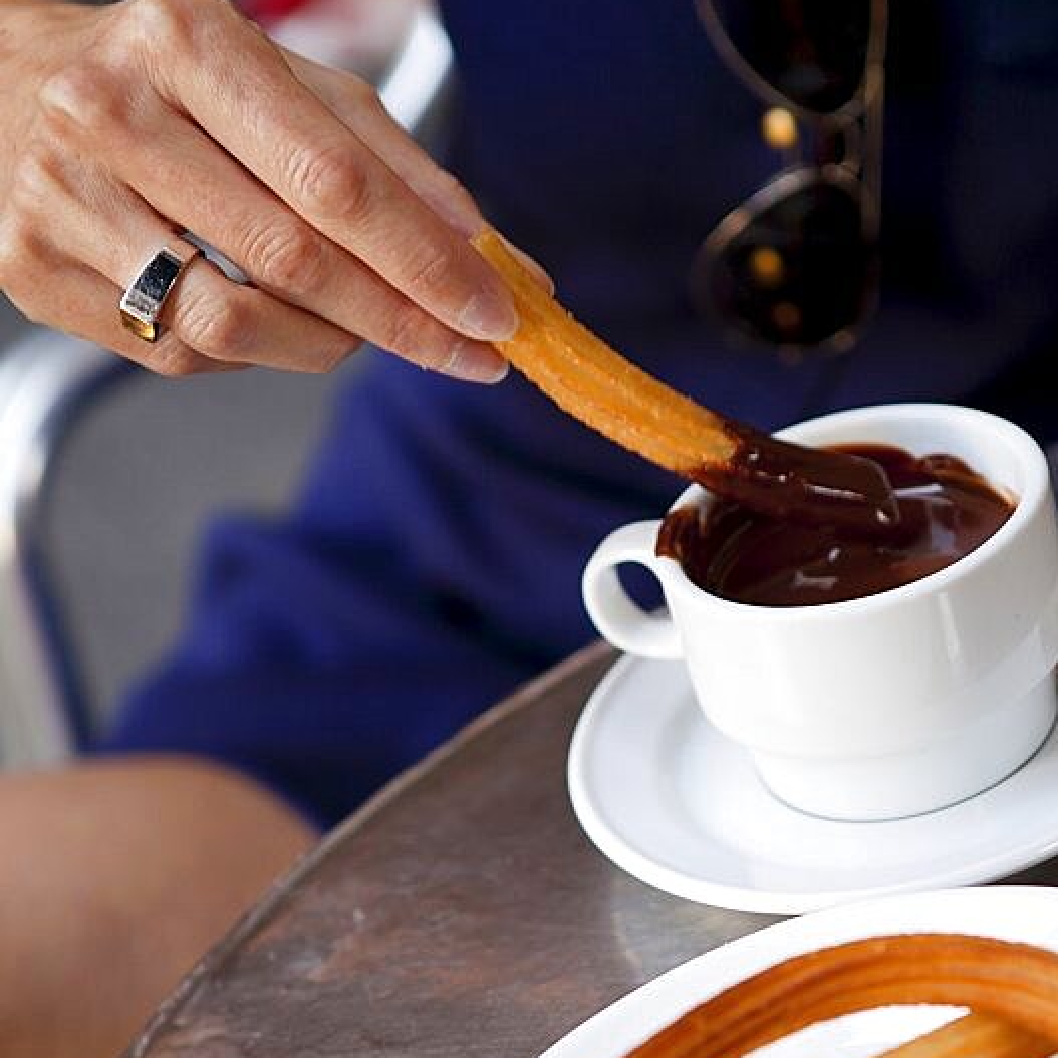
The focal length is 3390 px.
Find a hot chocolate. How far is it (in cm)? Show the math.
Pixel: (842, 541)
Endpoints: (657, 553), (1014, 504)
Size in pixels = √((1014 − 657)² + (553 − 504)²) = 360 px
Real size ≈ 7.8 cm
Distance from the camera = focal length × real size ÷ size in pixels = 3390 × 7.8 ÷ 360 = 73.5 cm
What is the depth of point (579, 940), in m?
0.743
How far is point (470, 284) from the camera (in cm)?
70.9
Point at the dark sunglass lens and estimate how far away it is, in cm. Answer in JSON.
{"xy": [796, 1], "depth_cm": 92.9}
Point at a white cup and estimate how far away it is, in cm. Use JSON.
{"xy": [876, 653], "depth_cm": 70.0}
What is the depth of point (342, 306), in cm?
72.7
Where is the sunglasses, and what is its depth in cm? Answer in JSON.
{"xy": [814, 117], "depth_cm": 95.9}
